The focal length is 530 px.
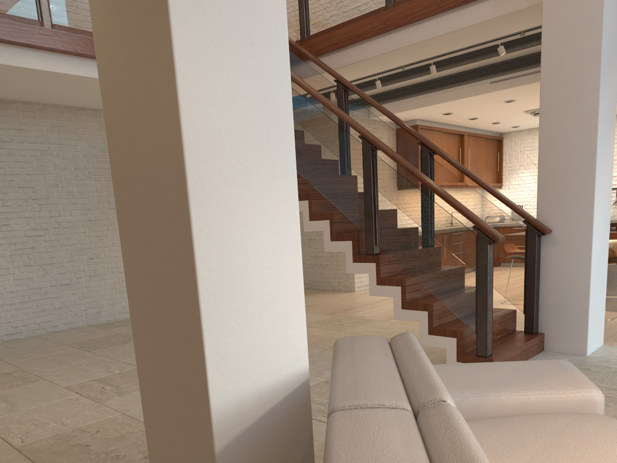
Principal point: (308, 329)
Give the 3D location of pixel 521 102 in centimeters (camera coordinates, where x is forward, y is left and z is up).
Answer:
(806, -327, 348)

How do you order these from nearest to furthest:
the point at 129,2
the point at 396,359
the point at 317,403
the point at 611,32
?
the point at 129,2 → the point at 396,359 → the point at 317,403 → the point at 611,32

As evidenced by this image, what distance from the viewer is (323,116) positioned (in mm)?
4611

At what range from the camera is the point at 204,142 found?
1520 millimetres

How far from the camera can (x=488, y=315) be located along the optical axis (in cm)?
387

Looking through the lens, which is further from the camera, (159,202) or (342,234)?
(342,234)

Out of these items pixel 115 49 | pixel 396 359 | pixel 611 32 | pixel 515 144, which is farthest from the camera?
pixel 515 144

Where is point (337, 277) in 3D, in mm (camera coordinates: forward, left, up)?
(9106, -507, 898)

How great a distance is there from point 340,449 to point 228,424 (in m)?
0.60

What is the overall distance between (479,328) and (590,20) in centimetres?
244

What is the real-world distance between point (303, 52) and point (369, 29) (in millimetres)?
757

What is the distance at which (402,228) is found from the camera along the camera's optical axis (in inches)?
168

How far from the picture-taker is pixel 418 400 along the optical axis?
58.4 inches

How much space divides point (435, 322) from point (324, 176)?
5.48ft

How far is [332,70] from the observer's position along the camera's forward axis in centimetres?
556

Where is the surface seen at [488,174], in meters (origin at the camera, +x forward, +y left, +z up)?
(11.11, -3.80, 3.27)

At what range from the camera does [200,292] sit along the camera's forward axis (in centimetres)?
156

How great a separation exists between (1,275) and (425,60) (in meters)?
5.76

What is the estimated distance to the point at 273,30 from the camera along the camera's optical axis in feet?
5.45

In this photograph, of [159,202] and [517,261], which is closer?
[159,202]

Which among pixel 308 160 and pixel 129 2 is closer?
pixel 129 2

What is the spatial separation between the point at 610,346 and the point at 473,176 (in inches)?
75.5

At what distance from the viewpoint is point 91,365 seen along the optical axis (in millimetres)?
5063
